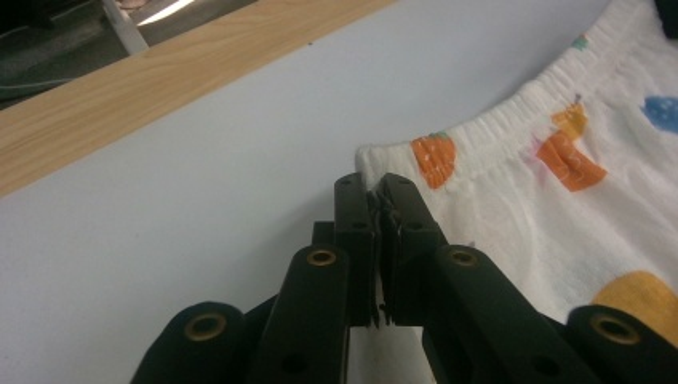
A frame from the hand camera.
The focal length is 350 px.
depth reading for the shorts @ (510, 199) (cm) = 14
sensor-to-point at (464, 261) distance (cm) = 7
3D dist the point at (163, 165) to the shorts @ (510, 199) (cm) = 16
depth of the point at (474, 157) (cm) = 15
